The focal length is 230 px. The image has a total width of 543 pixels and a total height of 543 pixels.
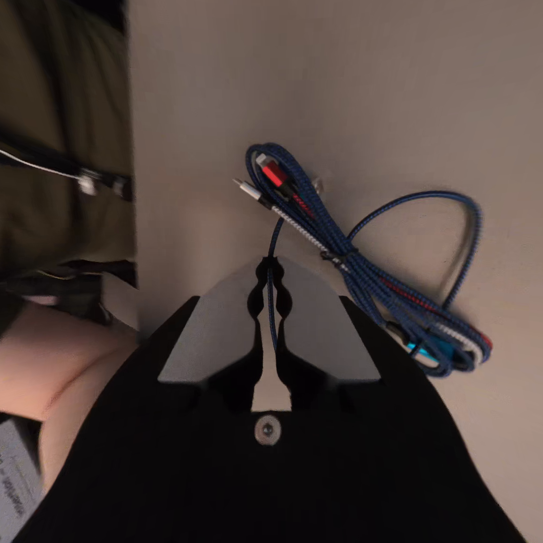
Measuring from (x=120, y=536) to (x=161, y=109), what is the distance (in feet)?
0.87

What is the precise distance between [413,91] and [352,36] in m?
0.05

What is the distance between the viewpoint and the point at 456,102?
0.12m

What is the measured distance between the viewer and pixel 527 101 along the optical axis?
0.11m

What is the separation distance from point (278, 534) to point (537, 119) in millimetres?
194

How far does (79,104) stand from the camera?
0.828 ft

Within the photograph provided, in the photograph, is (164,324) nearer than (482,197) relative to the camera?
Yes

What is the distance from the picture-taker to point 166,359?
0.230 ft

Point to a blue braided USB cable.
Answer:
(271, 241)

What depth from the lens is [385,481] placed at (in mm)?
43

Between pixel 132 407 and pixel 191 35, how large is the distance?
0.832 feet

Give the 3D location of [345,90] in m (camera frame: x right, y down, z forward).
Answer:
(0.047, -0.115, 0.145)

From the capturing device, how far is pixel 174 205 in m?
0.22

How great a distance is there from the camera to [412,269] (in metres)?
0.15

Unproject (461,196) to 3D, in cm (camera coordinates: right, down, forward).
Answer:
(10.7, -4.2, 12.9)

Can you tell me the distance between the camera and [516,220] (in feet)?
0.41

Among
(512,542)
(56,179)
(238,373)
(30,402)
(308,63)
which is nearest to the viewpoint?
(512,542)

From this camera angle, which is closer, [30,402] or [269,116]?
[269,116]
